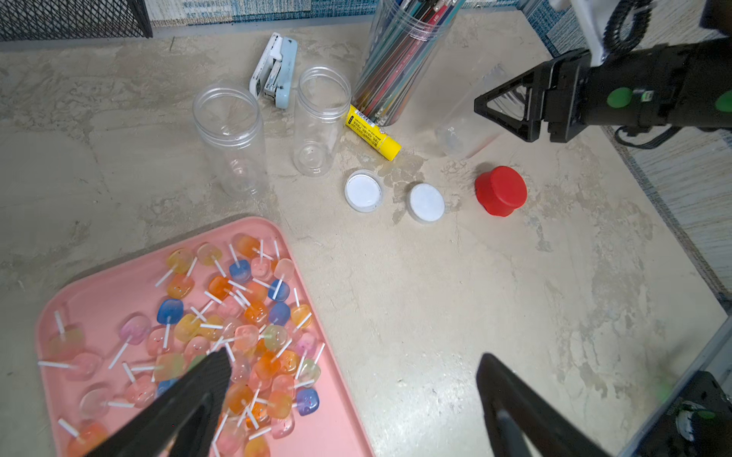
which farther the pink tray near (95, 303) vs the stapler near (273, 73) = the stapler
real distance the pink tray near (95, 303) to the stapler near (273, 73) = 30.2 cm
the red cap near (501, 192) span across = 7.5 cm
